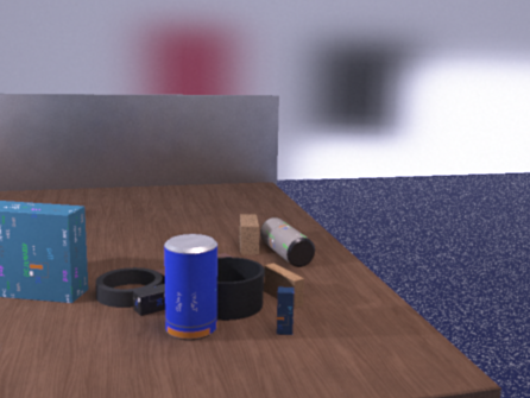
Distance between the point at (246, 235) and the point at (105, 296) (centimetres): 29.3
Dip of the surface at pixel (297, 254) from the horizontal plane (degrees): 90
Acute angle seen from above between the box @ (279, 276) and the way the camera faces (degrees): 35
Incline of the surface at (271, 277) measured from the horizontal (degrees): 89
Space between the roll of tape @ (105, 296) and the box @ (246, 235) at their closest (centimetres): 19.1
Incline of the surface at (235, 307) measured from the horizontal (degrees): 89
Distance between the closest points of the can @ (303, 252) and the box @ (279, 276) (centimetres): 9.0
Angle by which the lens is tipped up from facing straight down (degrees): 76
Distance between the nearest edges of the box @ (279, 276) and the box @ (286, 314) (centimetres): 6.4
